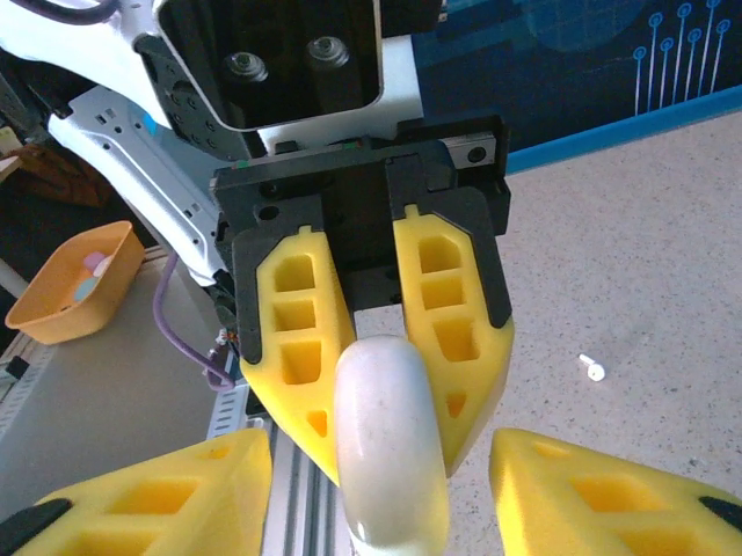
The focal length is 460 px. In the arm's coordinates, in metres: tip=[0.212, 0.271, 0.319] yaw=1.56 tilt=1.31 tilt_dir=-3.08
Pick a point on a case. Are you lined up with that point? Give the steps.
Case: pixel (388, 440)
Where the gripper would land if lowered vertically: (379, 451)
Error right in the image ≈ 0.005 m
Error up in the image ≈ -0.005 m, after correcting for the viewing angle (in raw pixels, the point is above the landing spot)
Image right, in the arm's axes = (cos(yaw), sin(yaw)) = (cos(1.56), sin(1.56)) = (0.011, 1.000)
Image up, in the arm's axes = (-sin(yaw), cos(yaw)) = (-1.000, 0.011)
Move = error right * image right + error up * image up = 0.005 * (0.011, 1.000) + (-0.005) * (-1.000, 0.011) = (0.005, 0.005) m
Target = tip + move = (0.212, 0.271) + (0.005, 0.005) = (0.217, 0.276) m
Length of the move = sqrt(0.005^2 + 0.005^2) = 0.007 m
Lined up (within 0.02 m)? 0.007 < 0.02, so yes
